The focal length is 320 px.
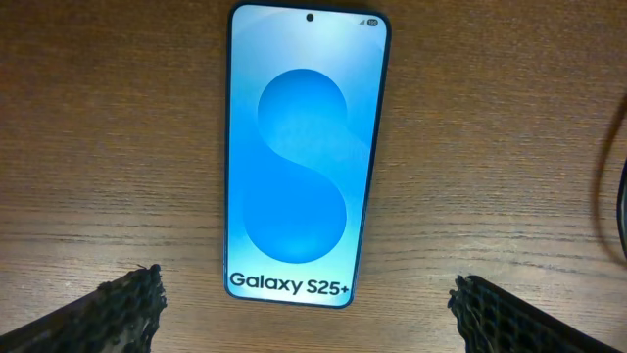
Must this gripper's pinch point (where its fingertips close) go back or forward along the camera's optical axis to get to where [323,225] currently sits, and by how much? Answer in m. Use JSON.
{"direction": "forward", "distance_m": 0.078}

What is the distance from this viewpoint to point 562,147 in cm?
16.9

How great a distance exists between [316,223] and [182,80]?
0.102 metres

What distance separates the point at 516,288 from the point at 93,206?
25.5 centimetres

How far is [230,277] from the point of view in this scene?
0.183m

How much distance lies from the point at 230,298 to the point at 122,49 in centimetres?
15.1

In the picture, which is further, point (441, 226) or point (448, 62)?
point (441, 226)

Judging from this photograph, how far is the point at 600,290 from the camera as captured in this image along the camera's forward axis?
19.2 cm

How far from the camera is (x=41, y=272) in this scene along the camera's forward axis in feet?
0.631

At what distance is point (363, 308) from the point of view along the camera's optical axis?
197 millimetres

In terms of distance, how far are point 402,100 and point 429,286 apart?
0.112 meters

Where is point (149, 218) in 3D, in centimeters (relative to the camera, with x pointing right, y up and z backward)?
(-9.5, -2.3, -18.2)

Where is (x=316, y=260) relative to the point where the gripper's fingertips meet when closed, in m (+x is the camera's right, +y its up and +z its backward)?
(0.002, -0.013, -0.084)

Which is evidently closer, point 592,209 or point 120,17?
point 120,17

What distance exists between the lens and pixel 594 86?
16.0 cm

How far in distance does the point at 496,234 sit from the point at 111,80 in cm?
22.6

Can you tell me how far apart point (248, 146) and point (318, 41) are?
0.061m

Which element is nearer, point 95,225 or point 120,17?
point 120,17

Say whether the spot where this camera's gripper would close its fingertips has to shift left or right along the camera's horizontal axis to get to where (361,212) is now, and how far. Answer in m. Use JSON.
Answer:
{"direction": "right", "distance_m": 0.027}

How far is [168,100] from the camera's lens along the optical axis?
0.165 metres

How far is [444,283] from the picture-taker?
192mm

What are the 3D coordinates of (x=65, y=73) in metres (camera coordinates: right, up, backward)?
(-0.128, 0.054, -0.162)

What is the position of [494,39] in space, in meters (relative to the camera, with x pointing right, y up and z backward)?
(0.089, 0.068, -0.155)

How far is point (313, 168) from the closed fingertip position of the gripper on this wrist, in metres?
0.080

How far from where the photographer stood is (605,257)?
0.186 m
